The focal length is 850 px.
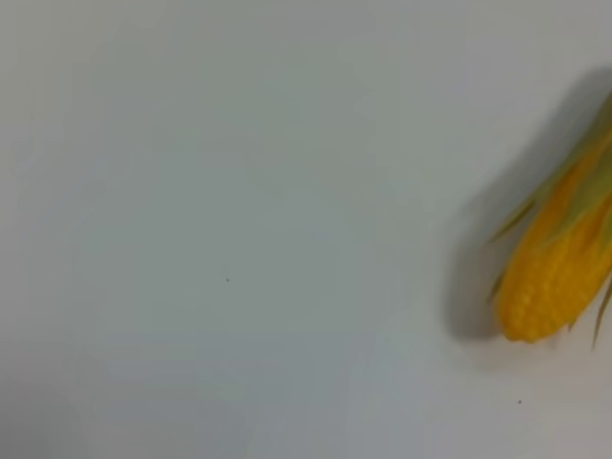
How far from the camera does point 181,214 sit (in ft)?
1.36

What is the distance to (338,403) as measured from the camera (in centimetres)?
37.6

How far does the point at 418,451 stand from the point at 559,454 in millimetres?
62

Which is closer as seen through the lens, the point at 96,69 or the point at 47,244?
the point at 47,244

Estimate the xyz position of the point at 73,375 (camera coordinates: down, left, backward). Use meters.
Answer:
(0.064, 0.101, -0.371)

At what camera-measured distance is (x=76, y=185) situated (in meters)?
0.42

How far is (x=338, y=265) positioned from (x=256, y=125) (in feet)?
0.29

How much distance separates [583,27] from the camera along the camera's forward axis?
1.583 feet

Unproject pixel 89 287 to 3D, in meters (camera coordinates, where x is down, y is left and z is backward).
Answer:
(0.027, 0.100, -0.392)

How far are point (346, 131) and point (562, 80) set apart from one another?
12.4 cm

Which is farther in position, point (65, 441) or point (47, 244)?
point (47, 244)

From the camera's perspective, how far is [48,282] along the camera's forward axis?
391 millimetres

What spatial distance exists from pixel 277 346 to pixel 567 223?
0.14 metres

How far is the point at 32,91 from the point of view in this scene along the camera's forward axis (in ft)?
1.43

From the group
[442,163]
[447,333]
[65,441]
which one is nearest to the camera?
[65,441]

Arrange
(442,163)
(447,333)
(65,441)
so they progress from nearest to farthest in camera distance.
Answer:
(65,441) < (447,333) < (442,163)

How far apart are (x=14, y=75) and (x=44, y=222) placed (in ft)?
0.28

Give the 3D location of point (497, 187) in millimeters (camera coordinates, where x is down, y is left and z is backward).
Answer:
(-22, -98, -438)

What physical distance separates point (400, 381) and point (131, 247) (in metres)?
0.14

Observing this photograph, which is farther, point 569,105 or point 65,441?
point 569,105

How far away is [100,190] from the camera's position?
0.42m

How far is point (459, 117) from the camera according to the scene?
1.484 feet

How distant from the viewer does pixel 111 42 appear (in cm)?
45.2
